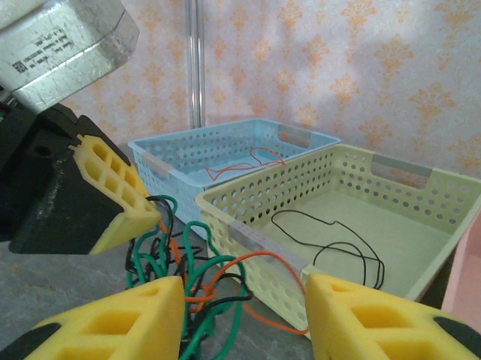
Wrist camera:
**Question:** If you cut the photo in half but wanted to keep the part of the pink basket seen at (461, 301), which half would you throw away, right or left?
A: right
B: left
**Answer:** B

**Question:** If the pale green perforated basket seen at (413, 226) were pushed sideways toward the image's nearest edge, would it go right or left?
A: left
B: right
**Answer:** B

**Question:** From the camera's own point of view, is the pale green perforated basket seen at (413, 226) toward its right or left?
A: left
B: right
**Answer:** B

